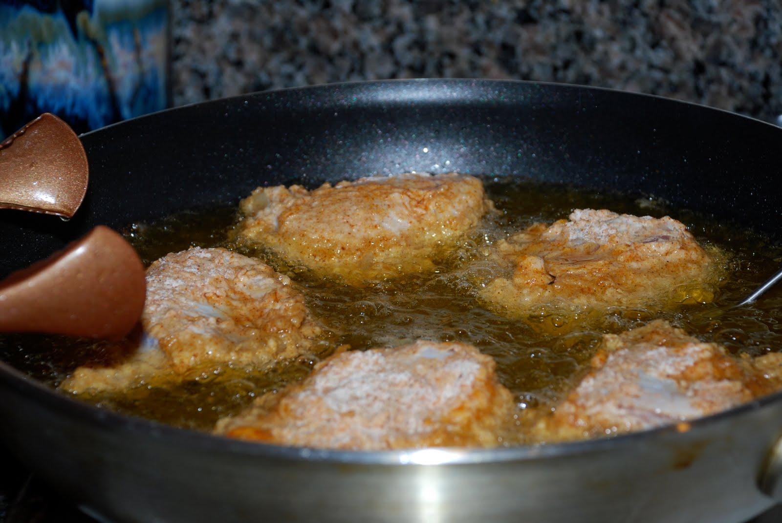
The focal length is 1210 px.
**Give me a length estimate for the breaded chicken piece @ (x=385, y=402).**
I make the breaded chicken piece @ (x=385, y=402) about 10.0 cm.

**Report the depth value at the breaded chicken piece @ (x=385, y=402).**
Estimated at 41.3 cm.

